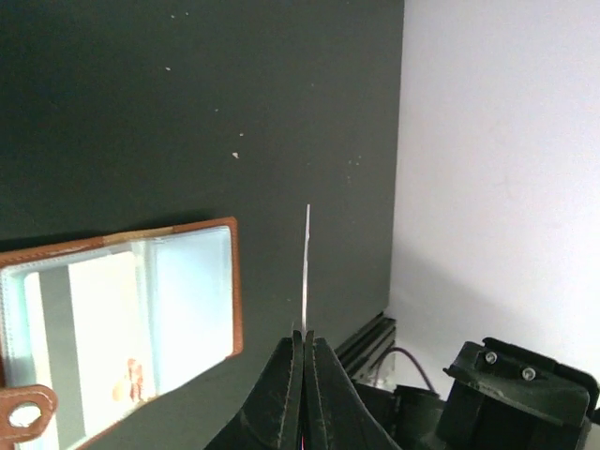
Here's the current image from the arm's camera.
Work out how far the point at [50, 184] is from the camera's viewpoint. Roughly is fine.

166 mm

distance from camera to the point at [401, 101]? Roughly is fine.

768 mm

Please determine whether the point at [494, 164] is closer to the camera than the point at [103, 66]. (Y/N)

N

How far back from the lens is the point at [53, 262]? Roughly is fine.

164 mm

what is distance of the point at [71, 196] to the camera
Roughly is fine.

175 mm

is the camera less than 310 mm away from the point at [455, 158]
(Y/N)

N

Can you measure the point at [455, 158] to the point at [50, 184]? Roughly is fine.

709 mm

